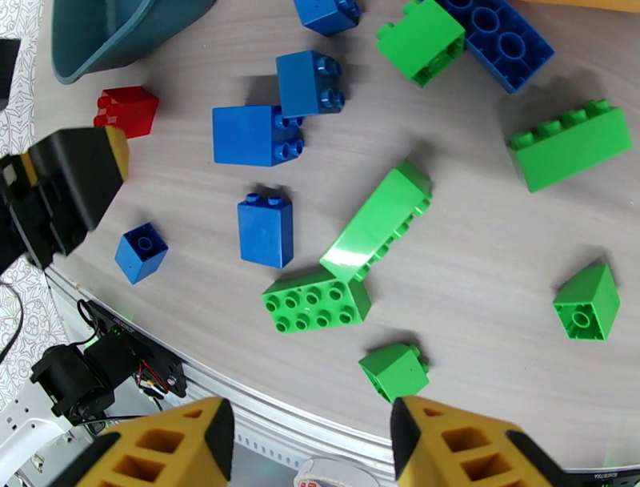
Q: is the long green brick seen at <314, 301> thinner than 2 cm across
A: no
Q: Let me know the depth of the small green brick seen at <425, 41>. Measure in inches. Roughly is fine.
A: 4
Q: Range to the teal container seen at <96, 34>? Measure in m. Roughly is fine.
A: 0.20
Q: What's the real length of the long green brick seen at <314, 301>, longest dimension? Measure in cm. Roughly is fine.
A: 7
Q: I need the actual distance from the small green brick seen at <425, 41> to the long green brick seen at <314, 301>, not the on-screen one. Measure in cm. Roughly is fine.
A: 15
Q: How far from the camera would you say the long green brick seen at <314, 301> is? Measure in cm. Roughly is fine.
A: 20
